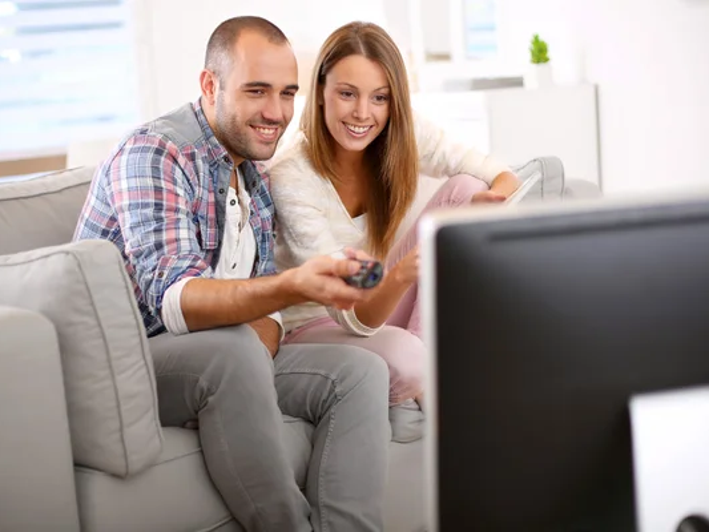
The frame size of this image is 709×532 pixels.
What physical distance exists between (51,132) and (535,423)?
6.11m

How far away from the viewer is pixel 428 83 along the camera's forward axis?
5905 mm

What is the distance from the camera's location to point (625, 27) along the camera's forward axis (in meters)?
4.38

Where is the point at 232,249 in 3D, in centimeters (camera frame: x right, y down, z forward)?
(-24, -3, 214)

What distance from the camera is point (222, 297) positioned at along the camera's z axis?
6.02 feet

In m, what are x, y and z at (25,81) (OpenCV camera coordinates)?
(-1.93, -1.08, 6.47)

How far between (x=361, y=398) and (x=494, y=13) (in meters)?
3.83

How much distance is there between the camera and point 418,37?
5.98 m

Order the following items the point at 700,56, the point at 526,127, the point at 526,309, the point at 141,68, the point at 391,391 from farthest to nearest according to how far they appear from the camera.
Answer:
the point at 141,68 → the point at 526,127 → the point at 700,56 → the point at 391,391 → the point at 526,309

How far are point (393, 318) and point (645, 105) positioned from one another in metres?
2.24

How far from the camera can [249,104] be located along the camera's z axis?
7.11 feet

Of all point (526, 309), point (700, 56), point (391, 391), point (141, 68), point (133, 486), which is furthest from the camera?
point (141, 68)

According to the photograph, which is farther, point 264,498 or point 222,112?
point 222,112

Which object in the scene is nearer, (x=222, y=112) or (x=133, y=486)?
(x=133, y=486)

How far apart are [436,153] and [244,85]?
1.89ft

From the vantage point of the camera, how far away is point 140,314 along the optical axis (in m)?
1.86

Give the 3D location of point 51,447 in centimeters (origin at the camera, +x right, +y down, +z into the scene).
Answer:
(-47, 28, 171)

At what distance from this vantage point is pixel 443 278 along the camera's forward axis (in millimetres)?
850

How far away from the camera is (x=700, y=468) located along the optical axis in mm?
952

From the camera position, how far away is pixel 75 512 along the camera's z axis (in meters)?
1.76

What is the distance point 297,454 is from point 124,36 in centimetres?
533

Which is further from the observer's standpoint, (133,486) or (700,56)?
(700,56)

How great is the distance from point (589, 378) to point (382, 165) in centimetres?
157
